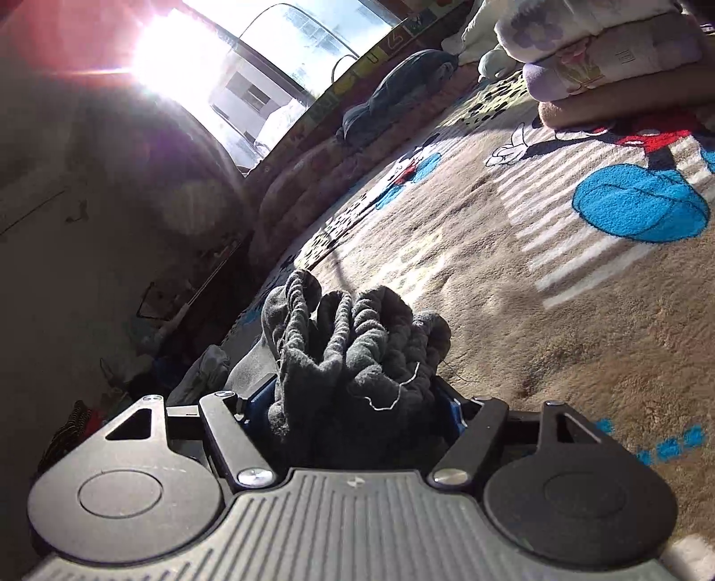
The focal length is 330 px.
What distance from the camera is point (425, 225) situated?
0.419m

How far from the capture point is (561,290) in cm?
17.7

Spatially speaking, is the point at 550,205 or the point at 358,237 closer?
the point at 550,205

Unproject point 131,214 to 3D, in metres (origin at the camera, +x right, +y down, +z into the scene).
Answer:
(-1.653, -0.650, 2.037)

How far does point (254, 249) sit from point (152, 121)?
1184mm

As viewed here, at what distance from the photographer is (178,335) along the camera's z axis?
1506 millimetres

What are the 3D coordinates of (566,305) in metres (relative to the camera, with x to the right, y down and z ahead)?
(0.125, 0.002, 0.166)

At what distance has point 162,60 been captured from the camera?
1.458m

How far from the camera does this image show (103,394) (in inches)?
52.97

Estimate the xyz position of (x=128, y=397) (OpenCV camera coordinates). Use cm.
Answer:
(-104.1, 44.4, 125.2)

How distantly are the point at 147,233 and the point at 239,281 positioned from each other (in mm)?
900

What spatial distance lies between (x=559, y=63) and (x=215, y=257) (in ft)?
6.506

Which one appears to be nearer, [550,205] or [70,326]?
[550,205]

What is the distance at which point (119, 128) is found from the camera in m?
1.677

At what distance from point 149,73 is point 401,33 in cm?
161.1

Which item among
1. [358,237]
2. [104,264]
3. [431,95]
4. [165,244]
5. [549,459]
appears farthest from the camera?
[165,244]

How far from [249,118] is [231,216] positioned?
2.125ft

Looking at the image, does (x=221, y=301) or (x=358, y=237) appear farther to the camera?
(x=221, y=301)

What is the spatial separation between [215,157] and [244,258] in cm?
65.7

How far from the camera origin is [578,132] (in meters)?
0.262

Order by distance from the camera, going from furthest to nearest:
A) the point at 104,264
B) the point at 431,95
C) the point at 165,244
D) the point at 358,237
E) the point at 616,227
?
the point at 165,244, the point at 104,264, the point at 431,95, the point at 358,237, the point at 616,227

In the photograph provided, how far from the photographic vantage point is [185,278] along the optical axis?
208.6 cm

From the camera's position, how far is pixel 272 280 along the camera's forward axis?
1177mm
